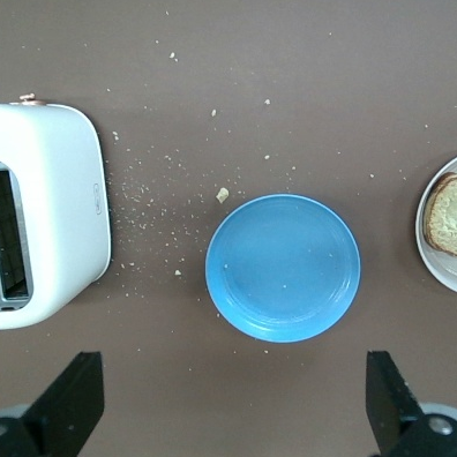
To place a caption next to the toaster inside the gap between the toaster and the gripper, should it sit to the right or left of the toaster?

right

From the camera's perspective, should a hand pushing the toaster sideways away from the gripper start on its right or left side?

right

